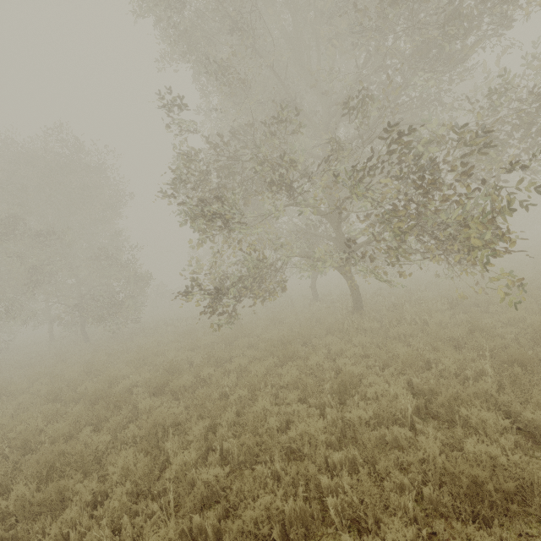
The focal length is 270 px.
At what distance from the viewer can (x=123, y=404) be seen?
7.40m

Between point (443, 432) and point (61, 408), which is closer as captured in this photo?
point (443, 432)

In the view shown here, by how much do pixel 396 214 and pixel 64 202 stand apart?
2172 cm

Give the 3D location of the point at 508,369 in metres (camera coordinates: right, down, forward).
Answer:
(4.56, 1.90, 5.18)

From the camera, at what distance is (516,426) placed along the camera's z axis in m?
4.16

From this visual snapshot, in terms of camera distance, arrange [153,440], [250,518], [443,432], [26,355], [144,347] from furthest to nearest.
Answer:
[26,355], [144,347], [153,440], [443,432], [250,518]

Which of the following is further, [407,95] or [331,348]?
[407,95]

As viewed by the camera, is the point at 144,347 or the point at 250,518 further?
the point at 144,347

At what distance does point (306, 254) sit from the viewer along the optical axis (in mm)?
11062

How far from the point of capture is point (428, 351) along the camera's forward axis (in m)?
6.84

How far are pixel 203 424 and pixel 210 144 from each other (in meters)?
8.25

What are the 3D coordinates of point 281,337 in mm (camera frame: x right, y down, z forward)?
(443, 2609, 10500)

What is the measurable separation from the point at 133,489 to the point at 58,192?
19465 millimetres

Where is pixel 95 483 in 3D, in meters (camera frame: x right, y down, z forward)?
(-2.80, 3.41, 4.32)

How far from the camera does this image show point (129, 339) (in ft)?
58.0

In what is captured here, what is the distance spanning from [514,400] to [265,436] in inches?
169

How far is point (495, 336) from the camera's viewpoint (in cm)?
726

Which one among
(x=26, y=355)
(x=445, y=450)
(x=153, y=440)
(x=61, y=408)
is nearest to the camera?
(x=445, y=450)

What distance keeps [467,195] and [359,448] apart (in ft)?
16.1

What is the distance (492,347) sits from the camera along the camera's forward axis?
6.38 m

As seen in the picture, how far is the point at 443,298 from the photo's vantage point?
1041cm

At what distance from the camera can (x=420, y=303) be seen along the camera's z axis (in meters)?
10.7
